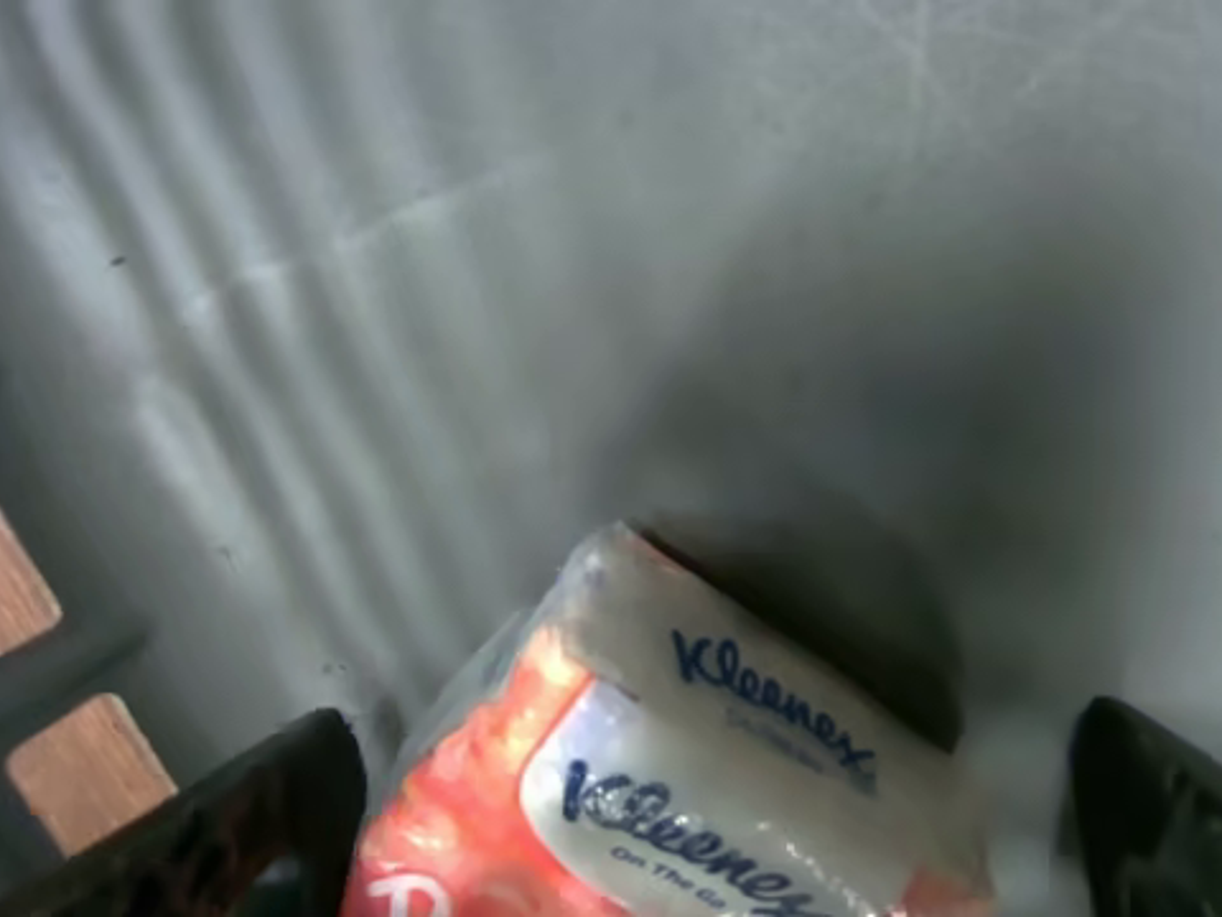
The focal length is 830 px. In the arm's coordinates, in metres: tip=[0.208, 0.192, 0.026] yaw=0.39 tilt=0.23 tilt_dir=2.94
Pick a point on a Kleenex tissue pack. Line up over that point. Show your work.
Kleenex tissue pack: pixel (658, 773)
Spot straight below the gripper: (717, 752)
Gap right in the image ≈ -0.001 m
Gap up in the image ≈ 0.013 m, after correcting for the viewing angle (in raw pixels, the point is below the landing spot)
Image right, in the arm's axes = (cos(yaw), sin(yaw)) = (cos(0.39), sin(0.39)) = (0.925, 0.380)
Image up, in the arm's axes = (-sin(yaw), cos(yaw)) = (-0.380, 0.925)
Move = gap right * image right + gap up * image up = -0.001 * (0.925, 0.380) + 0.013 * (-0.380, 0.925) = (-0.006, 0.012) m
Target = tip + move = (0.208, 0.192) + (-0.006, 0.012) = (0.202, 0.204) m
Distance to move = sqrt((-0.006)^2 + 0.012^2) = 0.013 m
Lined up before the move (within 0.02 m)? 0.013 < 0.02, so yes
